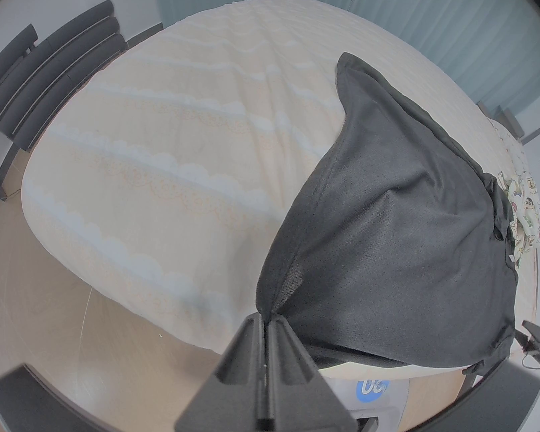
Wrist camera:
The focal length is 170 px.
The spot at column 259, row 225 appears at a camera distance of 11.8 centimetres.
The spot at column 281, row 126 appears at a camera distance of 14.6 centimetres.
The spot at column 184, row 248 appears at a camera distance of 10.6 centimetres.
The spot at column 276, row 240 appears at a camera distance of 11.4 centimetres.
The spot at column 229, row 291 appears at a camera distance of 10.3 centimetres.
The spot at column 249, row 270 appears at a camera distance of 10.8 centimetres.
